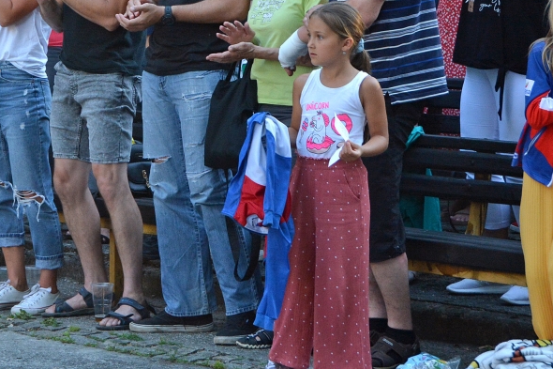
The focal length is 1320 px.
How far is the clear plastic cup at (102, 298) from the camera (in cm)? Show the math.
Edge pixels: (102, 282), (102, 319)
Real size ≈ 17.9 cm
Size in pixels = 319 - 282 = 37 px
Distance = focal length * real size / size in pixels = 1320 * 17.9 / 37 = 638.6 cm
